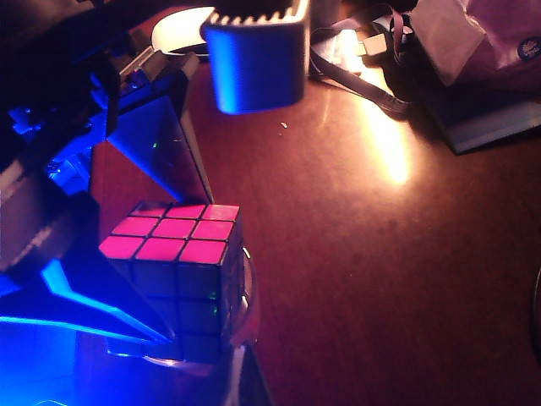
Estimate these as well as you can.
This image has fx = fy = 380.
1. Give me the range from the camera to the cube at (x=182, y=261). A rough figure will do.
0.17 m
2. How far does pixel (x=351, y=292) lie from the point of view of this shot? A rough figure will do.
0.31 m
3. Which is further into the scene, pixel (x=9, y=23) or pixel (x=221, y=183)?
pixel (x=221, y=183)
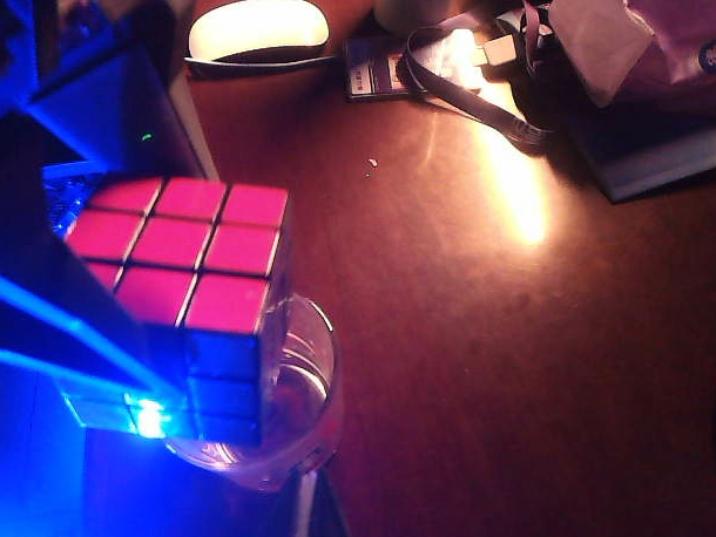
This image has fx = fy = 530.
4. Give me the range from the camera to the cube at (x=188, y=273). A rough figure will do.
0.14 m
5. How far does pixel (x=511, y=130) lie from the point of view of this shot? A rough figure will do.
0.40 m
6. Which is further into the scene, pixel (x=431, y=14) or pixel (x=369, y=195)?
pixel (x=431, y=14)
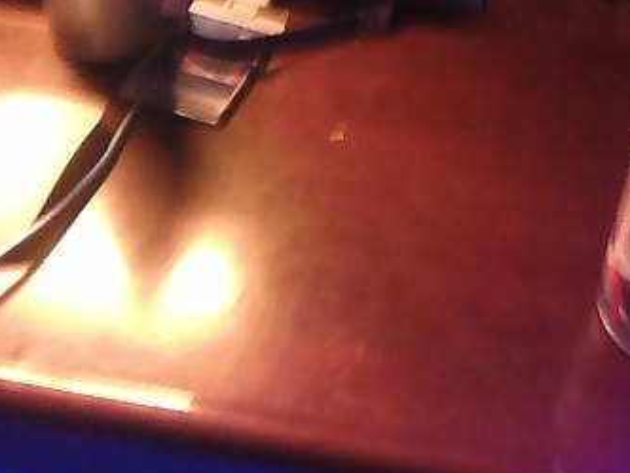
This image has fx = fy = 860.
7. Give me the range from the camera to pixel (x=437, y=308). A rough figure will do.
0.38 m
8. How far does pixel (x=289, y=451) lie from the point of view of this shot? A rough figure will do.
0.34 m
9. Which is further into the scene, pixel (x=65, y=399) or pixel (x=291, y=99)?
pixel (x=291, y=99)
